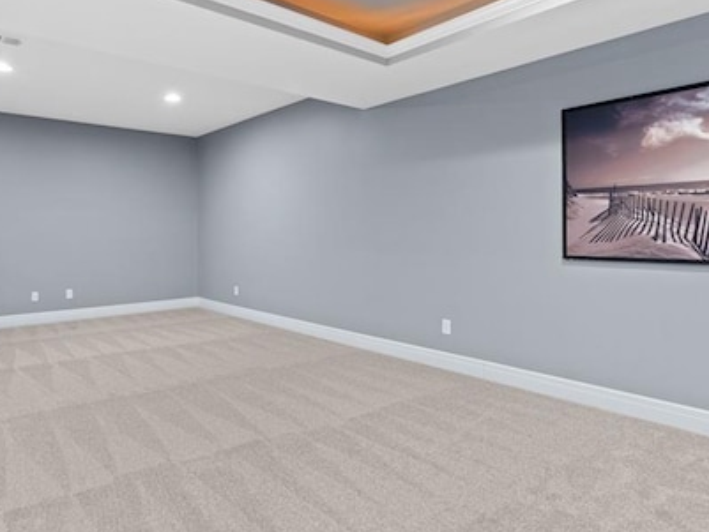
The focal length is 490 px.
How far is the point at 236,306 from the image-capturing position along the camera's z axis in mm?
6822

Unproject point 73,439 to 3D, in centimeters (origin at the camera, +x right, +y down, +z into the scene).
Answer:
(-166, 102, 276)

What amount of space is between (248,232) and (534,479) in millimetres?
4835

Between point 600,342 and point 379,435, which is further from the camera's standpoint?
point 600,342

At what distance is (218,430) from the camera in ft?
9.91

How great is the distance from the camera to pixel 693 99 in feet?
10.6

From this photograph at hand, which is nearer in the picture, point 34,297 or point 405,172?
point 405,172

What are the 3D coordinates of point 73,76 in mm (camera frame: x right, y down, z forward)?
(-2757, -1855, 4358)

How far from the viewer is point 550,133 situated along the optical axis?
152 inches

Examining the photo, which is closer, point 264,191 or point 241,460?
point 241,460

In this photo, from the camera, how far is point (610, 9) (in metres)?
3.01

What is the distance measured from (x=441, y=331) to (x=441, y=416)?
1.25 metres

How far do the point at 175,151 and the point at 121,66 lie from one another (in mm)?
3158

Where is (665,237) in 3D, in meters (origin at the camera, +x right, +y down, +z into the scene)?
(1.92, -0.20, 3.42)

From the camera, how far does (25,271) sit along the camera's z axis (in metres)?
5.84

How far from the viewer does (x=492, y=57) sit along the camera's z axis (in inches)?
145

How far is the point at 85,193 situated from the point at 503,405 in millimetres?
5751

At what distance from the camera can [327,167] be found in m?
5.53

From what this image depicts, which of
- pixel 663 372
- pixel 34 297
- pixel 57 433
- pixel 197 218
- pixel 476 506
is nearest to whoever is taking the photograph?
pixel 476 506

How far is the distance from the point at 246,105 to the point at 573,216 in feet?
12.4

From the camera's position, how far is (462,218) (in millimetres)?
4426

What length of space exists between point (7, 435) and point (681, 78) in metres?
4.64

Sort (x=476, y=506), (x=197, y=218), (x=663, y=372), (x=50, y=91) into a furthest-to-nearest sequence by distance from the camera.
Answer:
(x=197, y=218)
(x=50, y=91)
(x=663, y=372)
(x=476, y=506)
